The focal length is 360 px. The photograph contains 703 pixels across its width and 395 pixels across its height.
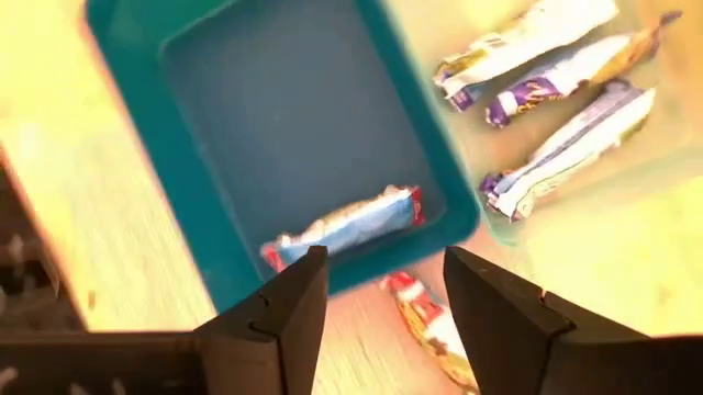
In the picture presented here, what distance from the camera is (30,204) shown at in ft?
1.079

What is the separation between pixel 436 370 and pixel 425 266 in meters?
0.085

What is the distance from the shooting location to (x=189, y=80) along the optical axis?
0.302 metres

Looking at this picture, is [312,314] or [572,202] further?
[572,202]

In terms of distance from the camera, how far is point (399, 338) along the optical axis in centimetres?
28.6

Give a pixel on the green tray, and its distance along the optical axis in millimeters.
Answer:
(313,121), 289 millimeters

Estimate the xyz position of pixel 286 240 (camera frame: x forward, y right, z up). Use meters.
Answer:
(0.255, -0.048, -0.030)

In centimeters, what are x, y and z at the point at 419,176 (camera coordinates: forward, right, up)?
(27.9, 5.2, 1.8)

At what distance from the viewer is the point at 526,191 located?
247mm

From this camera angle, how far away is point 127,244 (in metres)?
0.316

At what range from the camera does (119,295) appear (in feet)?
1.044

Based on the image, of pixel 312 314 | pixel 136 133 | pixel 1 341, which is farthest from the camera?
pixel 136 133

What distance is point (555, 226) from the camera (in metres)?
0.268

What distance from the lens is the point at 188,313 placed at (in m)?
0.309

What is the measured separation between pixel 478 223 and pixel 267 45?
218 mm

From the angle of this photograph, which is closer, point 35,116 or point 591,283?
point 591,283

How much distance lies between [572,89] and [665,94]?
3.22 inches

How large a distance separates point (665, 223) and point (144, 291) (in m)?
0.424
